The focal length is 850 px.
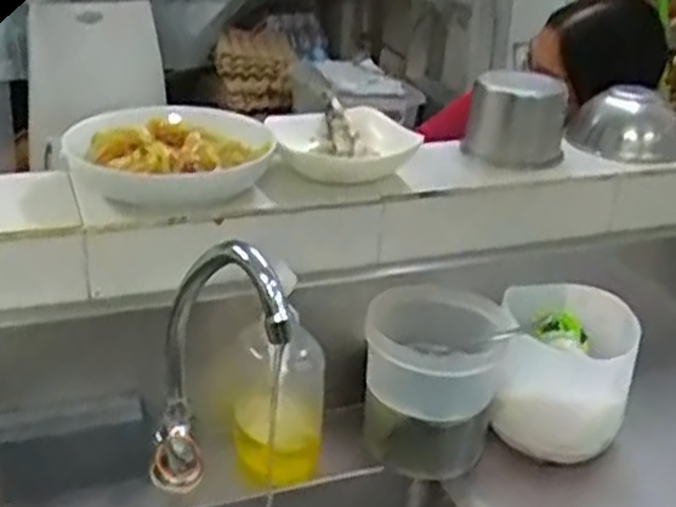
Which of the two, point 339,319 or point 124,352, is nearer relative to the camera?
point 124,352

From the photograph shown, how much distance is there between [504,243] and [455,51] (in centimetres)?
191.4

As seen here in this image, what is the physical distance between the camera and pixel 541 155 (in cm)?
98.4

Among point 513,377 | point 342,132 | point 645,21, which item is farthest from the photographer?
point 645,21

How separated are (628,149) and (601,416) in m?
0.362

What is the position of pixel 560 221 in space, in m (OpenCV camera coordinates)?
(0.262, -0.038, 1.002)

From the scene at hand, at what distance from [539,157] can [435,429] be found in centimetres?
35.3

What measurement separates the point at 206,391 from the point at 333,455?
0.158 meters

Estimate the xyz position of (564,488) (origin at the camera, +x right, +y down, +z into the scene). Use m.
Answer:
(0.243, 0.251, 0.909)

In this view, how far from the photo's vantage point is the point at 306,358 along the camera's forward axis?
2.649 ft

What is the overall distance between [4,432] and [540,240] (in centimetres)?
64.0

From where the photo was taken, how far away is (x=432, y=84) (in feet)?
9.402

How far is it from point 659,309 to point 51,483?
768 mm

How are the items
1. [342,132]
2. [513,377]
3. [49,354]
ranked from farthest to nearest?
[342,132] → [513,377] → [49,354]

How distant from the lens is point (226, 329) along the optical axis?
0.958 metres

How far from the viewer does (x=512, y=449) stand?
90.7cm

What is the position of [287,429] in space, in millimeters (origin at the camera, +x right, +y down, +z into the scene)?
(-50, 174, 840)

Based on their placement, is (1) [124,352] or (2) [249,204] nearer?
(1) [124,352]

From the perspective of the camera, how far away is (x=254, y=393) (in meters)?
0.822

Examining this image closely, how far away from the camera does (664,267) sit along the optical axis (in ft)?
3.376

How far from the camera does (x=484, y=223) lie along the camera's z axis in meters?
0.994

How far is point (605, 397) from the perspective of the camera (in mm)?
856

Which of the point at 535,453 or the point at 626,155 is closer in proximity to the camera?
the point at 535,453
